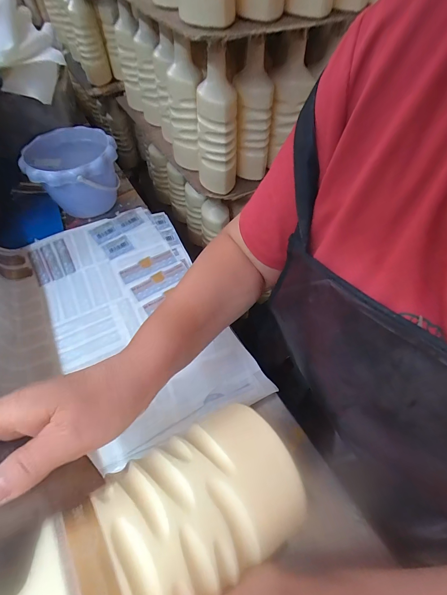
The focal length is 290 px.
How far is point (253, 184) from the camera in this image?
0.63 metres

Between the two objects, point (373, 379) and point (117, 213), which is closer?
point (373, 379)

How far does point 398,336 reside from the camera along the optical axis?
209mm

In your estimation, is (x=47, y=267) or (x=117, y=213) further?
(x=117, y=213)

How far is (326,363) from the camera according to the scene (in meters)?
0.26

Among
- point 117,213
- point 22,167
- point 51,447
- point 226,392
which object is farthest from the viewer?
point 117,213

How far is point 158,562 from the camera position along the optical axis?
7.06 inches

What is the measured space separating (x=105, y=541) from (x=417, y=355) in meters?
0.23

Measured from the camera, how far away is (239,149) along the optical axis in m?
0.58

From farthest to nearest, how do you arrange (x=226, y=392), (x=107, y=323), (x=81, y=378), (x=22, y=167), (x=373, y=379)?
(x=22, y=167) > (x=107, y=323) > (x=226, y=392) > (x=373, y=379) > (x=81, y=378)

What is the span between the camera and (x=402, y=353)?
210 mm

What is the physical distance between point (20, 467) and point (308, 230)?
26.0 cm

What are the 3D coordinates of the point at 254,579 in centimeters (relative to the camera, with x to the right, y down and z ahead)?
(2.1, 19.1, 19.9)

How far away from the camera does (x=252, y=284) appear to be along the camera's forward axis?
0.34 m

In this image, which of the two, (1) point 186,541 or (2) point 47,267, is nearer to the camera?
(1) point 186,541

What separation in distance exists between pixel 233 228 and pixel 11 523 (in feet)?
1.02

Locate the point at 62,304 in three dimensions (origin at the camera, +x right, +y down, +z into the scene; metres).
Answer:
(-0.251, 0.011, 0.457)

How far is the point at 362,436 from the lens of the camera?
0.818ft

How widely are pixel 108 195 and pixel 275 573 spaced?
557mm

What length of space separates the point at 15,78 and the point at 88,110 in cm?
80.8

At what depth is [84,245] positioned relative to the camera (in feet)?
1.75

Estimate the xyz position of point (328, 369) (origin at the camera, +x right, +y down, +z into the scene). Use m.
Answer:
(0.094, 0.065, 0.263)

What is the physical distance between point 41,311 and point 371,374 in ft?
1.50
